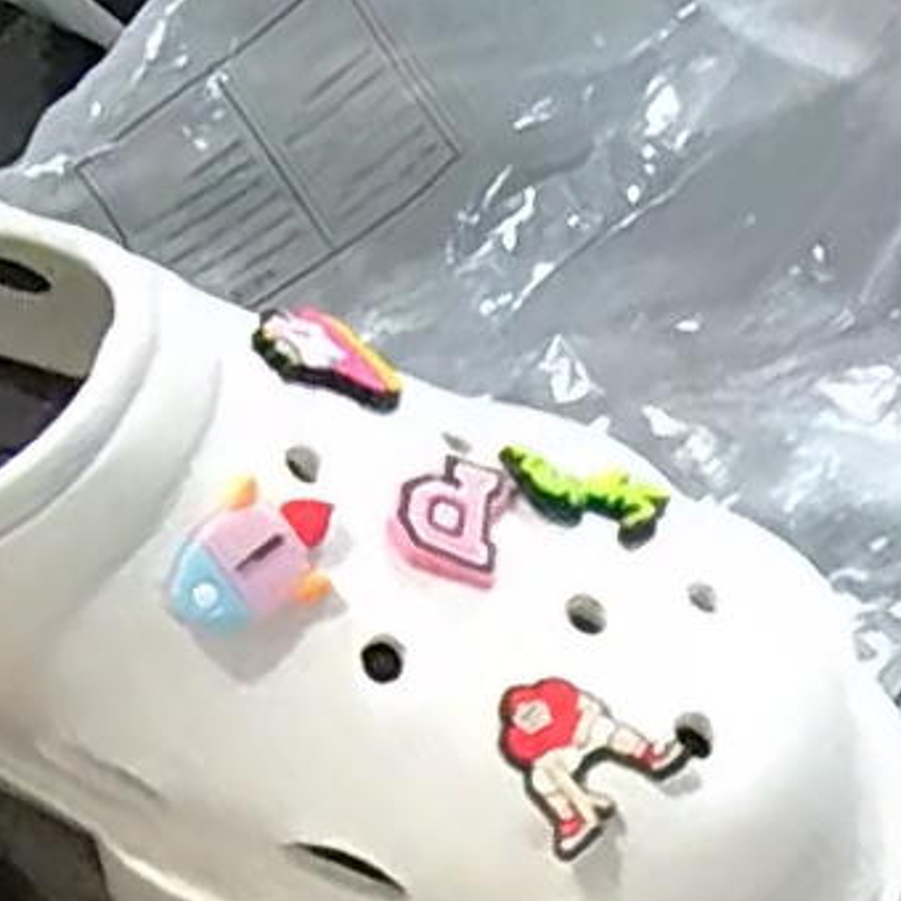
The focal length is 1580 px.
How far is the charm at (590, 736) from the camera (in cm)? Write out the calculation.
Edge pixels: (506, 690), (612, 816)
Actual size ≈ 2.5 cm
Size in pixels = √((612 - 506)² + (816 - 690)²) = 165 px
Depth = focal length · actual size / size in pixels = 1580 · 2.5 / 165 = 23.9 cm
